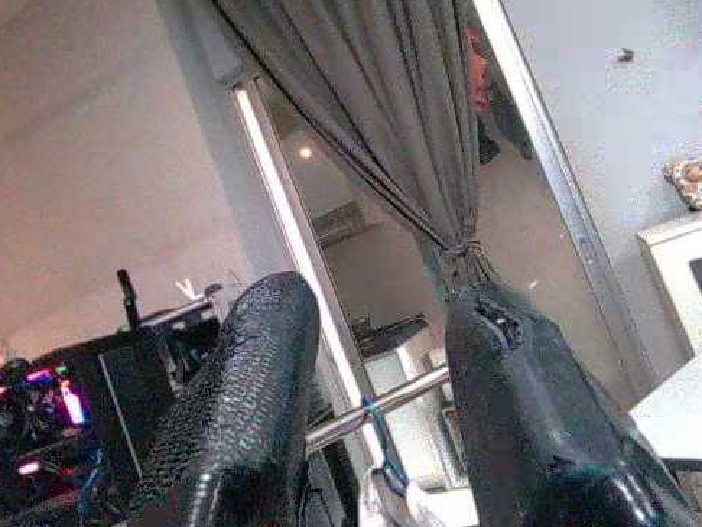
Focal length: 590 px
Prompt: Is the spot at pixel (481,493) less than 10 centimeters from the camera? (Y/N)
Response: Y

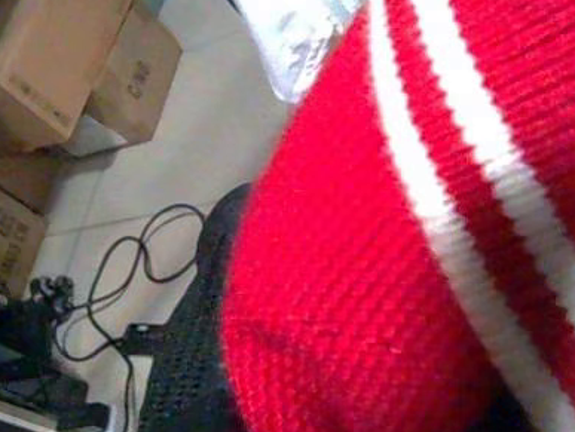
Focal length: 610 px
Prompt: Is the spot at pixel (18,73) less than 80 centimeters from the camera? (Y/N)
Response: N

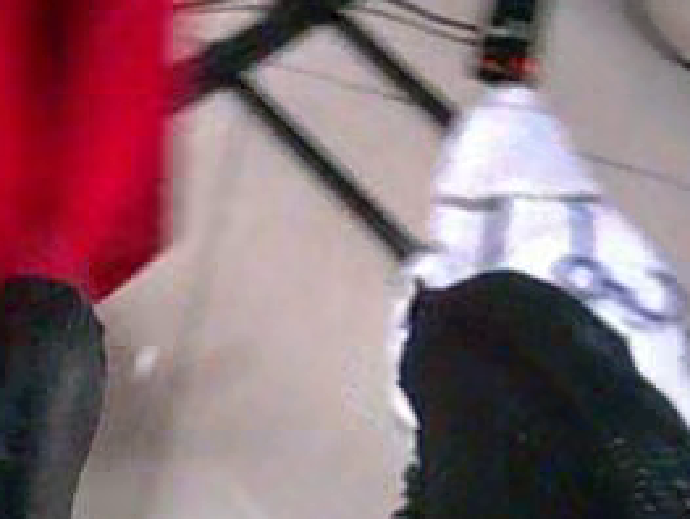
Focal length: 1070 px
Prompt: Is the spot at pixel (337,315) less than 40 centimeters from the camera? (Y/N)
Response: N

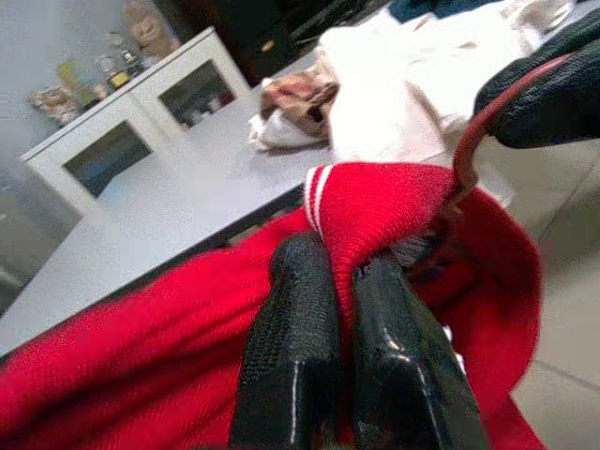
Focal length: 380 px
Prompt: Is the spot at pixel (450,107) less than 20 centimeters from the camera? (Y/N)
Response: N

